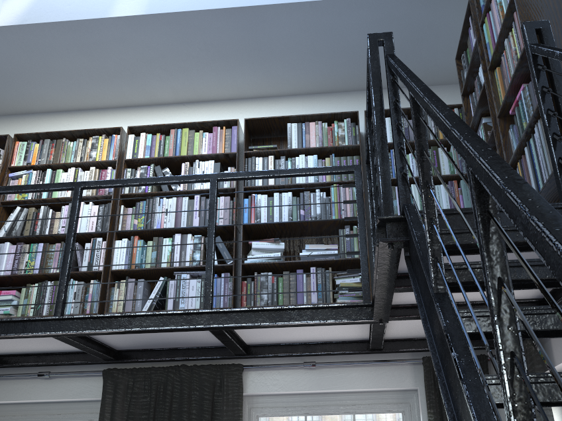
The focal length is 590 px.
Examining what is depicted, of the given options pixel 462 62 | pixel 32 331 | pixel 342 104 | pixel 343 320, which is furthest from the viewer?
pixel 342 104

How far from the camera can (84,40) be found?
4185mm

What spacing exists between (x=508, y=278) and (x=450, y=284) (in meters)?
0.88

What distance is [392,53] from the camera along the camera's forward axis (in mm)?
2326

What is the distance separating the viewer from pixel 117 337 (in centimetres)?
368

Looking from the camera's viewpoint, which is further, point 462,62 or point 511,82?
point 462,62

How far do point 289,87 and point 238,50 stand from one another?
1.94ft

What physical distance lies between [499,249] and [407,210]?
3.52 feet

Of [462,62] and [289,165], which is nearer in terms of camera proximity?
[462,62]

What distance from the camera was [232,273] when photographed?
162 inches

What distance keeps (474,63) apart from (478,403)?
2.74 m

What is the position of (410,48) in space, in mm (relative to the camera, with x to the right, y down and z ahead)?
(950, -1188, 4248)

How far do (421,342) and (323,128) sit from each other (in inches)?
65.8

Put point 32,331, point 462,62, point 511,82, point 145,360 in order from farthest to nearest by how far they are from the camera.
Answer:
point 145,360
point 462,62
point 32,331
point 511,82

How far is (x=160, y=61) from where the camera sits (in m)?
4.40

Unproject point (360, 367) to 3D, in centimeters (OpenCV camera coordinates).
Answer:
(52, 103, 385)

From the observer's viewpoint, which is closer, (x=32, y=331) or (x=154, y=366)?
(x=32, y=331)

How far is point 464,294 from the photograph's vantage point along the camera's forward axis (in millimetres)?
1080

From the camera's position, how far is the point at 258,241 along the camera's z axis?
4.03 m

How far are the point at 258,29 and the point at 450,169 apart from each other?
166 cm

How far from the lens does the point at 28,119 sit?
5.01m

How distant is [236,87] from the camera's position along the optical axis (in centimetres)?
469

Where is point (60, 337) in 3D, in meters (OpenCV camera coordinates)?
(-1.22, 0.71, 3.34)
